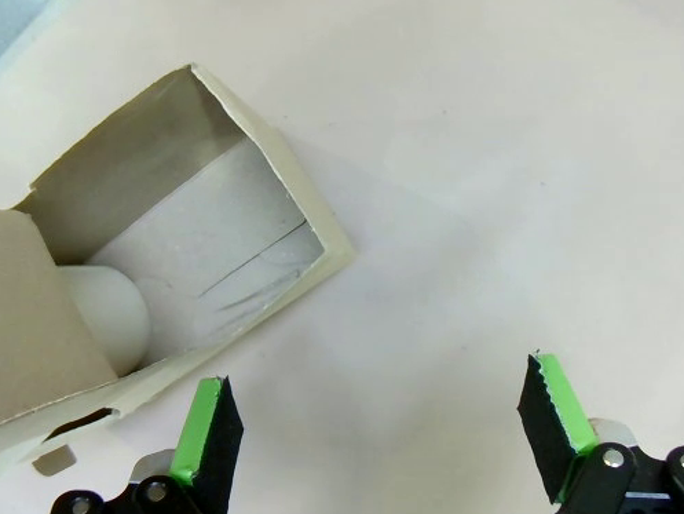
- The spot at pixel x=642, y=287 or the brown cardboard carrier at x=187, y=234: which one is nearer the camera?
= spot at pixel x=642, y=287
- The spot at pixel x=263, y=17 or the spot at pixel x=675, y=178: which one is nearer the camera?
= spot at pixel x=675, y=178
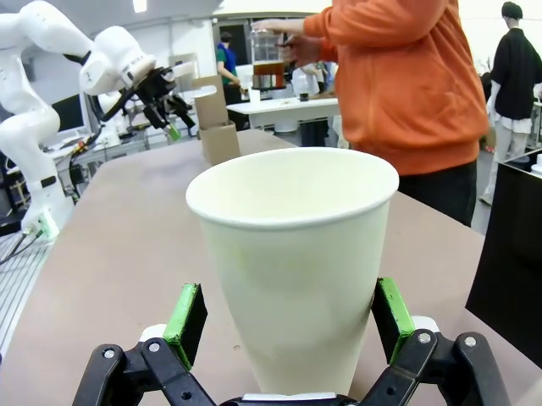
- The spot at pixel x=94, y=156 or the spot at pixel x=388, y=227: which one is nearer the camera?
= spot at pixel x=388, y=227
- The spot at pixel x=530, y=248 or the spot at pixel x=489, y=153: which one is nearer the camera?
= spot at pixel x=530, y=248
